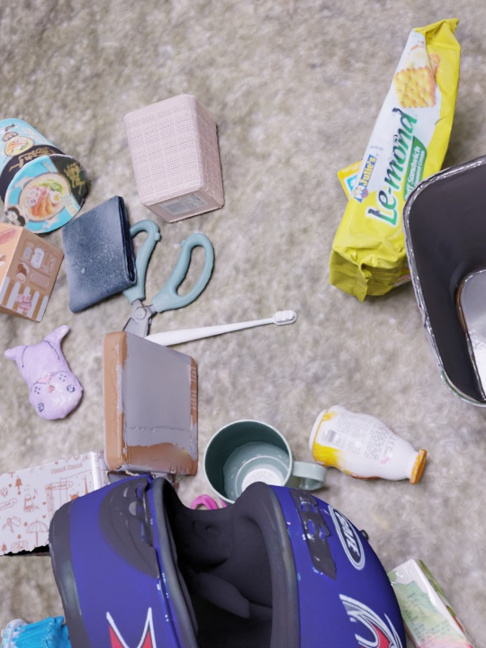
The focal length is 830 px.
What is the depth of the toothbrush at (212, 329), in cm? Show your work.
Opposite edges: (152, 341), (297, 315)
True size across the line of sight ~ 16.3 cm
Apparent size = sqrt((297 - 152)**2 + (341 - 315)**2) = 147 px
Distance from the camera = focal length * true size / apparent size = 830 * 16.3 / 147 = 92.0 cm
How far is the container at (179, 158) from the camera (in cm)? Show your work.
Opposite edges: (165, 99), (189, 217)
True size across the line of sight ~ 13.8 cm
Apparent size = sqrt((189 - 165)**2 + (217 - 99)**2) = 120 px
Distance from the camera = focal length * true size / apparent size = 830 * 13.8 / 120 = 95.5 cm
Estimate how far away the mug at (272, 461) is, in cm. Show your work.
Opposite edges: (209, 485), (324, 467)
True size across the line of sight ~ 11.3 cm
Apparent size = sqrt((324 - 209)**2 + (485 - 467)**2) = 116 px
Distance from the camera = focal length * true size / apparent size = 830 * 11.3 / 116 = 80.9 cm
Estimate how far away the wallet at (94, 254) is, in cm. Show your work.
Opposite edges: (119, 197), (73, 312)
True size across the line of sight ~ 14.8 cm
Apparent size = sqrt((119 - 73)**2 + (312 - 197)**2) = 124 px
Distance from the camera = focal length * true size / apparent size = 830 * 14.8 / 124 = 99.1 cm
